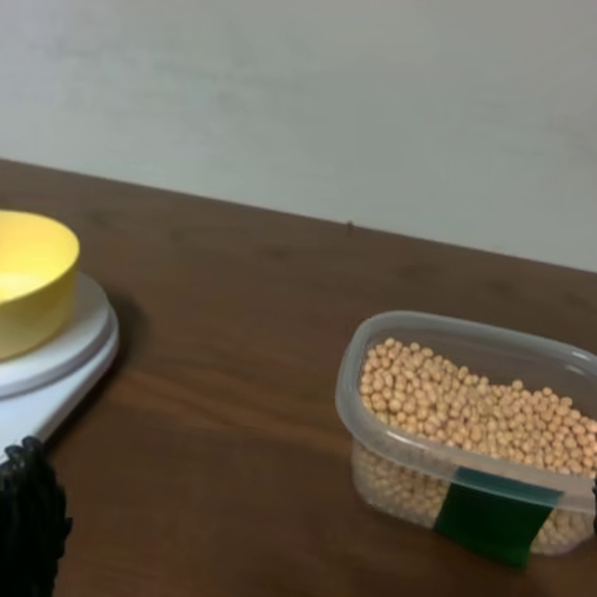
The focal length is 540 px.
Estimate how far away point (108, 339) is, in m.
0.350
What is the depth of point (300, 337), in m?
0.421
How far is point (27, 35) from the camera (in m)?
0.582
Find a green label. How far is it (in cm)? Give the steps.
Location: (486, 521)
Opposite edges: (447, 496), (537, 529)
Size in pixels = sqrt((537 - 447)^2 + (529 - 496)^2) = 96 px
True size: about 4.4 cm
Depth = focal length * true size / size in pixels = 540 * 4.4 / 96 = 24.8 cm
